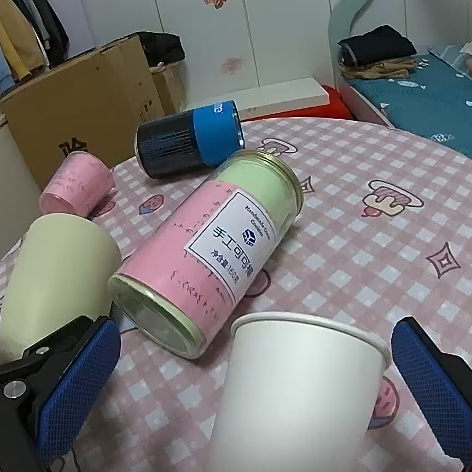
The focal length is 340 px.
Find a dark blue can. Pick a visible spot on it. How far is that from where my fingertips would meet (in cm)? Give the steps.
Where the fingertips would meet: pixel (255, 318), depth ≈ 12.9 cm
Dark blue can: pixel (197, 139), depth ≈ 32.6 cm
Ahead = object depth - fingertip depth = 32.6 - 12.9 = 19.7 cm
Right of the fingertips ≈ -5.6 cm
Down from the fingertips ≈ -12.2 cm
Straight-line distance = √(ahead² + right² + down²) = √(19.7² + (-5.6)² + (-12.2)²) = 23.8 cm
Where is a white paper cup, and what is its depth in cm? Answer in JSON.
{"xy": [303, 379], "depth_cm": 10.8}
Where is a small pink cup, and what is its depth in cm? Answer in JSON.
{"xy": [82, 181], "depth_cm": 32.0}
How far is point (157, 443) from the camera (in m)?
0.152
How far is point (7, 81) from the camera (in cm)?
88.4
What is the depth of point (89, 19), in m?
1.253
